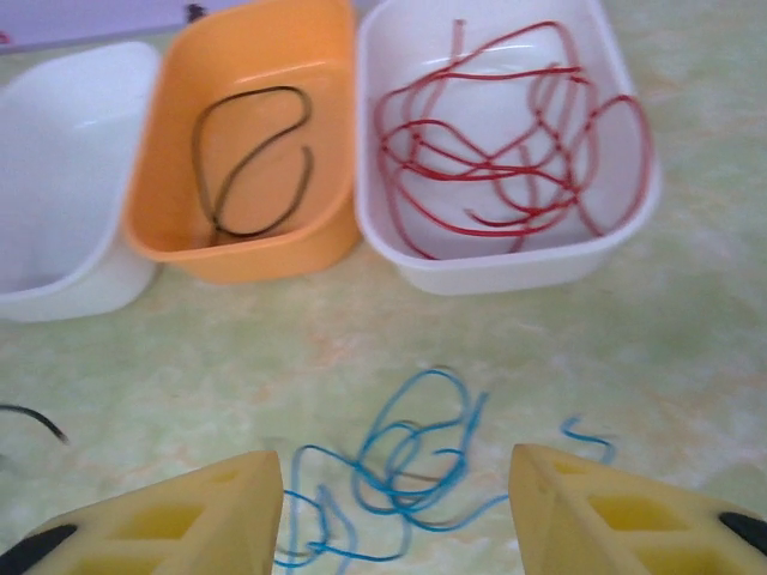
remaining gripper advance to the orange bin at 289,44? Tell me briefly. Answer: Estimated 39.5 cm.
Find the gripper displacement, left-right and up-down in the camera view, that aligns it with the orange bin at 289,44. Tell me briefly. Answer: Shift 8.9 cm to the left and 9.6 cm up.
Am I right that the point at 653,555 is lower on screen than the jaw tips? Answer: Yes.
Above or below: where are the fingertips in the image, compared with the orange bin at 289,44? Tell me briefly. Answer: In the image, the fingertips are below the orange bin at 289,44.
